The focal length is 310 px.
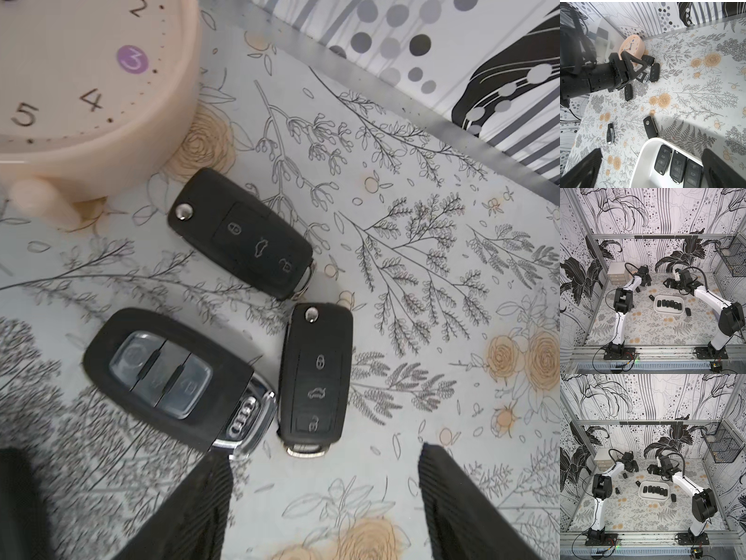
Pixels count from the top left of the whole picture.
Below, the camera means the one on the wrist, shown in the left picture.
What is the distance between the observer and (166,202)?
0.16 meters

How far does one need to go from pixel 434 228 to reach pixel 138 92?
16.9 centimetres

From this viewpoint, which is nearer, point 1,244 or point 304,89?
point 1,244

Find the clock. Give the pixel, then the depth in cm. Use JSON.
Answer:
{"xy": [12, 97], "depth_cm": 12.0}

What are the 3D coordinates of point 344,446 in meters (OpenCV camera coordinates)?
(0.035, 0.084, 0.166)

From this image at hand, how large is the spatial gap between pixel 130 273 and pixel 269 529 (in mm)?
132

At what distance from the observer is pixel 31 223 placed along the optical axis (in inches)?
5.69

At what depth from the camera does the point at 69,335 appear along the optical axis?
0.14 metres

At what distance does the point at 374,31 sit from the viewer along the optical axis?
0.18 metres

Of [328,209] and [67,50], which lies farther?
[328,209]

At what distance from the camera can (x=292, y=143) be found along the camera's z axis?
0.569 ft

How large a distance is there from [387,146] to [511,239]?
0.366 ft

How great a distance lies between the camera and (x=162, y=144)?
0.451 ft

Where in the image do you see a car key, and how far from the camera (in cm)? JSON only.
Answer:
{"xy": [315, 378], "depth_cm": 15.1}

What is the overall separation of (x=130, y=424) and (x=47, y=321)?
0.172 feet

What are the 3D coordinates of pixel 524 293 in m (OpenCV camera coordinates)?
(0.175, 0.009, 0.204)

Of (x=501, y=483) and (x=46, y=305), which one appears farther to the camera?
(x=501, y=483)

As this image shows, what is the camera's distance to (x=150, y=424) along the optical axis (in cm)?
13.5

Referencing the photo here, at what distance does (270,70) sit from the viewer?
174 millimetres
